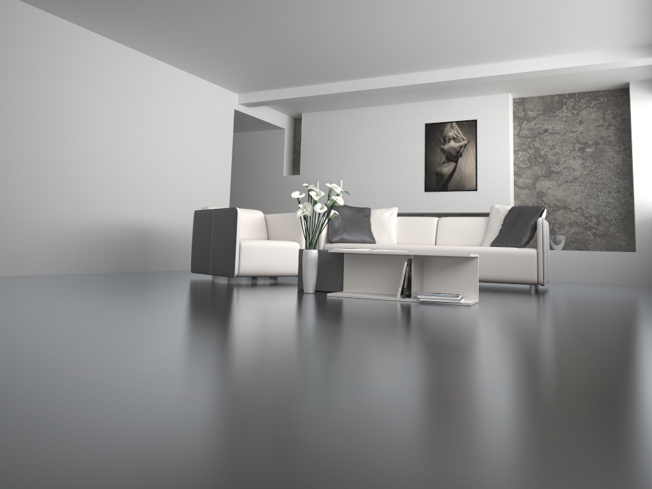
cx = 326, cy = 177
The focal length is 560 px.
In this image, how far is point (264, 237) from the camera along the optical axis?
18.7 feet

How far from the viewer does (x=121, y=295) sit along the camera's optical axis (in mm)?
3474

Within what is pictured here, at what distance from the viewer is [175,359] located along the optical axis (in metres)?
1.59

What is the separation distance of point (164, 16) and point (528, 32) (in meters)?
3.56

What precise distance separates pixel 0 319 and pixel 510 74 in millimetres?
5659

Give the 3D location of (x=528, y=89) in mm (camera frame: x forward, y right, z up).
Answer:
(7460, 2690, 1168)

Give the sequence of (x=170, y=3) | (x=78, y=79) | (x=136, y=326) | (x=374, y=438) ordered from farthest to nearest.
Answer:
(x=78, y=79), (x=170, y=3), (x=136, y=326), (x=374, y=438)

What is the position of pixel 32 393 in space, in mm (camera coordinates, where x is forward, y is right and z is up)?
(1195, -626, -460)

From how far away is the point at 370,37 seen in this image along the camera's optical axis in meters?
5.81

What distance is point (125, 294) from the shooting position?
3523 millimetres

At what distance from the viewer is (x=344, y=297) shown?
3.76 meters

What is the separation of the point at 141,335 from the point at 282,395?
921 mm

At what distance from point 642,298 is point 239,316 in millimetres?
3545

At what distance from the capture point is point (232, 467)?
2.72ft

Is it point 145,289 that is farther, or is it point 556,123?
point 556,123

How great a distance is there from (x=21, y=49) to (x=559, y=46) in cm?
531

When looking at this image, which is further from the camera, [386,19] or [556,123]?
[556,123]

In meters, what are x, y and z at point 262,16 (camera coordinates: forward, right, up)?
(5.34, -0.61, 1.53)

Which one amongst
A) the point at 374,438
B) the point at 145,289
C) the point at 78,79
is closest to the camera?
the point at 374,438

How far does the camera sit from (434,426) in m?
1.05

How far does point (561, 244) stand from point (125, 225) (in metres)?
5.34

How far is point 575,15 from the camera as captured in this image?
5122 millimetres

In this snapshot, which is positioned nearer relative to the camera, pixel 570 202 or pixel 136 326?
pixel 136 326
